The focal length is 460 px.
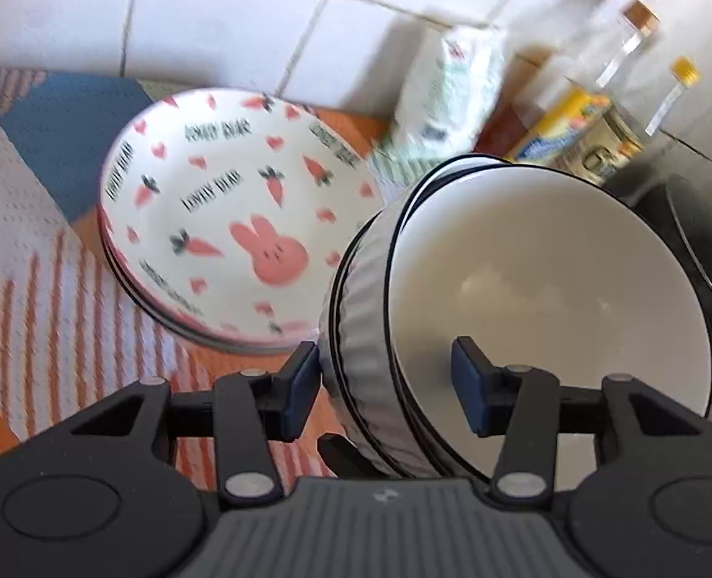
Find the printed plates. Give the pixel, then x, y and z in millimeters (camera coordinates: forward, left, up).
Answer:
(233, 220), at (301, 82, 45)

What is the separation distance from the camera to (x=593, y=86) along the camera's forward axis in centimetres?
36.5

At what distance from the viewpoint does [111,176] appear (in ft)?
0.781

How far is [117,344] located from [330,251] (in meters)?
0.156

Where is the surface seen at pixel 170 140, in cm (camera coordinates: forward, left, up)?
(28.6, 12.7, 9.8)

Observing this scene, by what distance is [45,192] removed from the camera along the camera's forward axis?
264mm

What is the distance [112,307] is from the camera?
0.258 metres

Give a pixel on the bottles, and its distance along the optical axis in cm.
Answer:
(619, 45), 33.4 cm

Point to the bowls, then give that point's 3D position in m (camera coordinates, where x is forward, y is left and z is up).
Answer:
(533,294), at (0.187, -0.075, -0.003)

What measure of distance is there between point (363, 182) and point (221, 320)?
0.514 ft

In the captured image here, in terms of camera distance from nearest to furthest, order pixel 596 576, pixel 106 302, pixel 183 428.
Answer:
1. pixel 596 576
2. pixel 183 428
3. pixel 106 302

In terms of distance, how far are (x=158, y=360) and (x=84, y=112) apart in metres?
0.207

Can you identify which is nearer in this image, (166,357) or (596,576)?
(596,576)

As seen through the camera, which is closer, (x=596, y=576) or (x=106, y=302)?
(x=596, y=576)

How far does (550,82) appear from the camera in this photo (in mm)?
390

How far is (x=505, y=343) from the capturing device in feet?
0.604

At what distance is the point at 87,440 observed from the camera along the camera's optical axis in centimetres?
6.9

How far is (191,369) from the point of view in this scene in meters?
0.266

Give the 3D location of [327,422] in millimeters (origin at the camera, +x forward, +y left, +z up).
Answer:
(291, 19, -86)

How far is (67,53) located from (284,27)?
0.192 meters
